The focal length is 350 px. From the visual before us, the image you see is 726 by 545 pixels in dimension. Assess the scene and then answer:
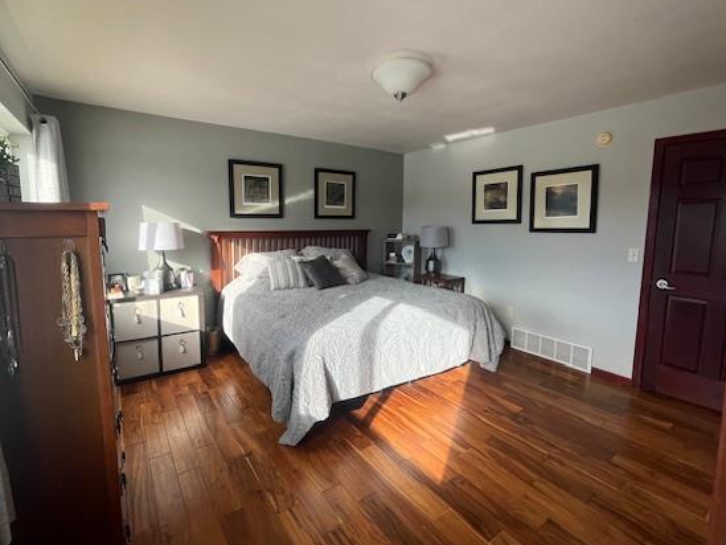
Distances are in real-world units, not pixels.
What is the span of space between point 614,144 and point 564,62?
1.30m

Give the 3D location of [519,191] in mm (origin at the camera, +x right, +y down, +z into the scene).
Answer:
(1646, -872, 3682)

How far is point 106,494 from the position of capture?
3.87 ft

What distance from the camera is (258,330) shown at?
2.56m

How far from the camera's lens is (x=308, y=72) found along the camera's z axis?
227cm

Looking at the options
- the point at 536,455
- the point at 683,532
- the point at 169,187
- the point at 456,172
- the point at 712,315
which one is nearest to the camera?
the point at 683,532

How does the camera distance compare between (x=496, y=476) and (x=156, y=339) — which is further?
(x=156, y=339)

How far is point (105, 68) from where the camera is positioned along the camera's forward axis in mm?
2222

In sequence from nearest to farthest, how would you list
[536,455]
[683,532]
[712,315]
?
[683,532] < [536,455] < [712,315]

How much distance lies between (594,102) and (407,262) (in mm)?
2580

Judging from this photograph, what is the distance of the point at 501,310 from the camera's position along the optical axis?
4002 millimetres

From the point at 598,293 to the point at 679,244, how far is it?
696mm

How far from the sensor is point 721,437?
946 mm

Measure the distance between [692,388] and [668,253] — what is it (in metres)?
1.04

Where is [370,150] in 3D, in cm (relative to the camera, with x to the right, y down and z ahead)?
(10, -167, 467)

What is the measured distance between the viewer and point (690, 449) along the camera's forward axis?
7.30 ft

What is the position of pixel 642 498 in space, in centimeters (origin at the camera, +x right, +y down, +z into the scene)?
(140, 113, 183)

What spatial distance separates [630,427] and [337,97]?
3180 millimetres

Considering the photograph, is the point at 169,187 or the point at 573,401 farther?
the point at 169,187

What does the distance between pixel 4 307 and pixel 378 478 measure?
1758 millimetres

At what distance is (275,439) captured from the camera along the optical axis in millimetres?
2215

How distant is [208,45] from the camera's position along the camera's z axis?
1.92 meters

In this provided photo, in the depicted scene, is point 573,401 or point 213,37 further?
point 573,401
